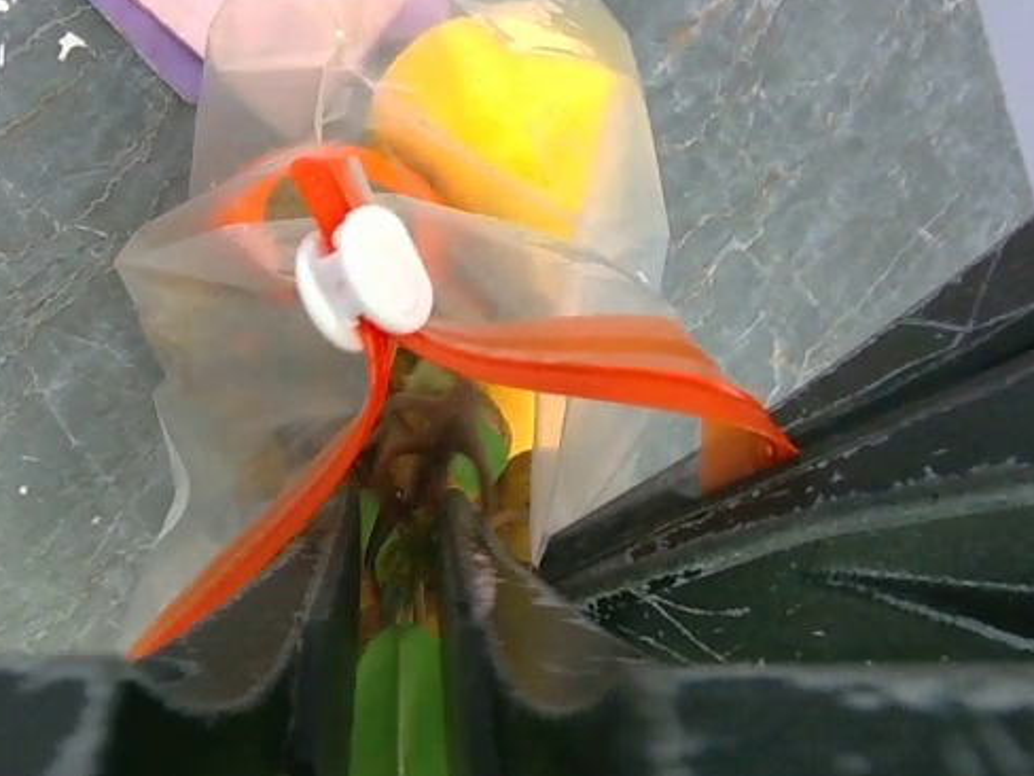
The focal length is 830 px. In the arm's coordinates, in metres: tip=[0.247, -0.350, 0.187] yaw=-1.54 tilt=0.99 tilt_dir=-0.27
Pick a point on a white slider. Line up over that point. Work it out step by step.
White slider: at (376, 278)
Spot straight below the gripper: (396, 506)
Offset right in the image ≈ -0.024 m
Offset up in the image ≈ 0.031 m
Image right, in the arm's axes = (cos(yaw), sin(yaw)) = (cos(-1.54), sin(-1.54)) = (0.031, -1.000)
Image up, in the arm's axes = (-sin(yaw), cos(yaw)) = (1.000, 0.031)
Move = offset right × image right + offset up × image up = -0.024 × (0.031, -1.000) + 0.031 × (1.000, 0.031) = (0.030, 0.025) m
Target = tip + move = (0.247, -0.350) + (0.030, 0.025) = (0.277, -0.325) m
Distance to move = √(0.030² + 0.025²) = 0.039 m
Lined up before the move (within 0.02 m)? 0.039 ≥ 0.02, so no
